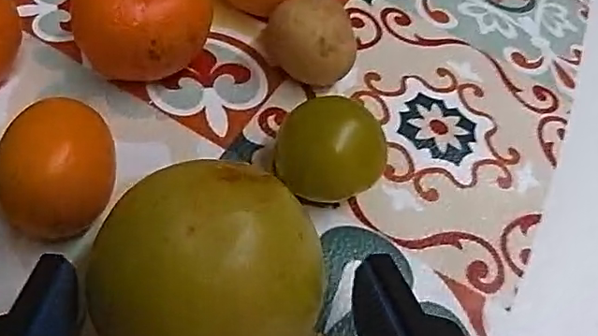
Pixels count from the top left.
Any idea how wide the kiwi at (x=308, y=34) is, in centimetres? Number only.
2.8

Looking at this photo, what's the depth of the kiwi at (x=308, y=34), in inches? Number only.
6.4

